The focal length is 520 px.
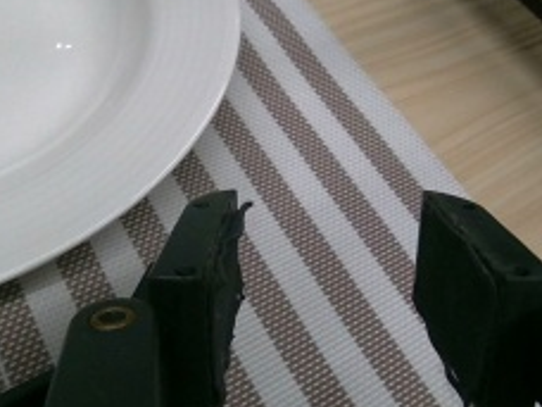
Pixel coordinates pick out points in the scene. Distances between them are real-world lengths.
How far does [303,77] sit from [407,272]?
0.090 metres

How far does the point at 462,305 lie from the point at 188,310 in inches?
1.72

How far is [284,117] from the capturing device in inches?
7.84

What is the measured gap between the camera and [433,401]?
15.3 centimetres

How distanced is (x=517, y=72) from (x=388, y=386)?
0.160 meters

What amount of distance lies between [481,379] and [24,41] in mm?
190

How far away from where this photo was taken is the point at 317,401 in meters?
0.149

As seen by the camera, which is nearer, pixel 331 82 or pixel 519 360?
pixel 519 360

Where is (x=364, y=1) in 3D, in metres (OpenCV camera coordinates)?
(0.044, -0.095, 0.242)

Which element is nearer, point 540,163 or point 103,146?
point 103,146

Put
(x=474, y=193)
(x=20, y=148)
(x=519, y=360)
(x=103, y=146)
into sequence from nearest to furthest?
(x=519, y=360) < (x=103, y=146) < (x=20, y=148) < (x=474, y=193)

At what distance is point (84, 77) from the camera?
0.610 ft

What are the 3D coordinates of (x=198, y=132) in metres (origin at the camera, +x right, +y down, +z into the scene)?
(-0.020, -0.020, 0.146)

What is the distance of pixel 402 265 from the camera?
0.573 feet

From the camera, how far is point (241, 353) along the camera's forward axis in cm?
15.2

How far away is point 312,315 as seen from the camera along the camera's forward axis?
16.1cm

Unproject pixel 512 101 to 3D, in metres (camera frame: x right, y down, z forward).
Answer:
(0.106, -0.045, 0.223)

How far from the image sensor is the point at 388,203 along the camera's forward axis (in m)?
0.186

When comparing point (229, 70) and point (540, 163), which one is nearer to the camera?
point (229, 70)

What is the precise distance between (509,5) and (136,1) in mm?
185

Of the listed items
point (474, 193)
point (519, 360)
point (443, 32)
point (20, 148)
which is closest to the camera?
point (519, 360)

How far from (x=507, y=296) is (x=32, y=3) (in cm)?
20.2

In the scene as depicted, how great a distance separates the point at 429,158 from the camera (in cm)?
20.0
